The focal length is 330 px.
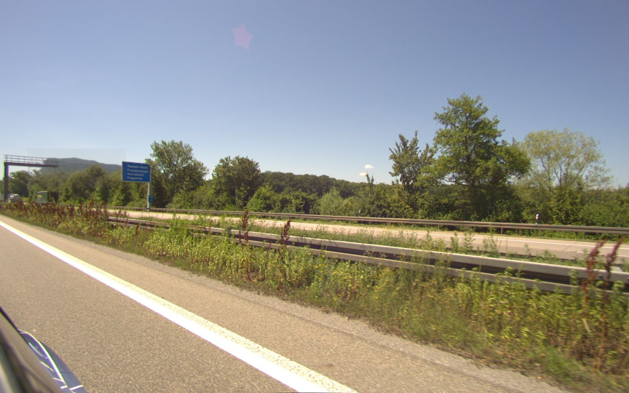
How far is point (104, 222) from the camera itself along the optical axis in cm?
1384

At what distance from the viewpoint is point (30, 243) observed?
1120 cm

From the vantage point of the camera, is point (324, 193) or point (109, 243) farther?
point (324, 193)

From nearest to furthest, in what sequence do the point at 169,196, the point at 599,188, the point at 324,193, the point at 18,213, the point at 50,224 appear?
the point at 50,224, the point at 599,188, the point at 18,213, the point at 324,193, the point at 169,196

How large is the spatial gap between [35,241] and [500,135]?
1146 inches

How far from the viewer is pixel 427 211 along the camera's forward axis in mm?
25794

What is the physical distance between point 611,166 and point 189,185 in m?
57.9

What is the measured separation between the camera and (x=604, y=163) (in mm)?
24273

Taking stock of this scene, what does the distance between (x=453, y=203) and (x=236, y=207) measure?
29.7 metres

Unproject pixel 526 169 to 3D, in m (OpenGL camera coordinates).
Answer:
(14.93, 1.75, -22.52)

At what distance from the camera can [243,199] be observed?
45.3m

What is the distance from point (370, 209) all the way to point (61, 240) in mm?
22234

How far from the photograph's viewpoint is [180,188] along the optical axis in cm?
6104

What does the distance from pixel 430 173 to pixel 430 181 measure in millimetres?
655

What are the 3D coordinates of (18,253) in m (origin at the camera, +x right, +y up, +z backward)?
(-8.09, -1.57, -9.08)

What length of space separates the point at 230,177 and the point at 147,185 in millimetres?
30128

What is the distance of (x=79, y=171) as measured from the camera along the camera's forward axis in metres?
54.4

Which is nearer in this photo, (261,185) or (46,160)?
(261,185)

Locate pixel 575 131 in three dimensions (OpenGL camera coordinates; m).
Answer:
(20.49, 4.77, -25.22)

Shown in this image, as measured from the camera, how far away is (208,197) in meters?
52.4

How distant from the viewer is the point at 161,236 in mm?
9816

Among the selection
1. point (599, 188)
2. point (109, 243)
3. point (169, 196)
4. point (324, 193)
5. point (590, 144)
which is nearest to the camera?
point (109, 243)

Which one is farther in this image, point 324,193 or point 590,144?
point 324,193
